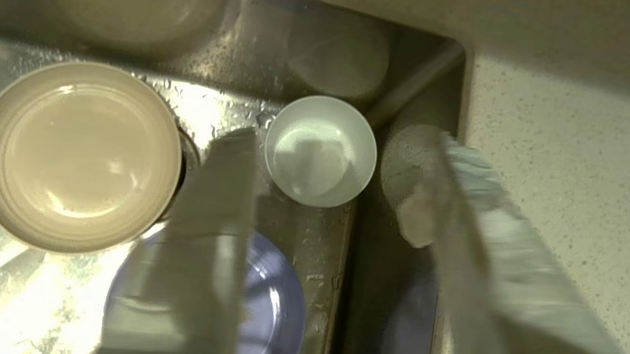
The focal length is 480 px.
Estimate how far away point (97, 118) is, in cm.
50.4
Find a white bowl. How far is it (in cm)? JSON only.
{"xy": [320, 150], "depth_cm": 54.3}
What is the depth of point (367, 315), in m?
0.45
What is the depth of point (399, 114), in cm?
49.3
